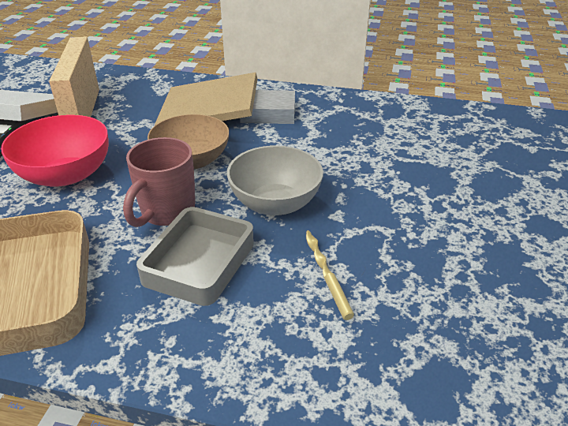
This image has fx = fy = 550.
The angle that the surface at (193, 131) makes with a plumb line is 36°.
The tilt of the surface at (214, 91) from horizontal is 11°.
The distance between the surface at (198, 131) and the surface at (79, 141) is 16 cm.
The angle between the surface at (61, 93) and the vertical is 0°.
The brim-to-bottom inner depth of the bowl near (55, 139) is 5 cm.
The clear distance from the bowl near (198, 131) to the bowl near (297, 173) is 5 cm.
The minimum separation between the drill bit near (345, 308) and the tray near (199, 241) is 6 cm.
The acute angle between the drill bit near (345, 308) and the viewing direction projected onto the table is 16°.
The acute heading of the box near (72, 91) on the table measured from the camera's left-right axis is 83°.
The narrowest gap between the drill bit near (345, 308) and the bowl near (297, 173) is 3 cm.
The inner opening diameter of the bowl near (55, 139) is 12 cm.
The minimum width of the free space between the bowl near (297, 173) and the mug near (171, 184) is 4 cm.
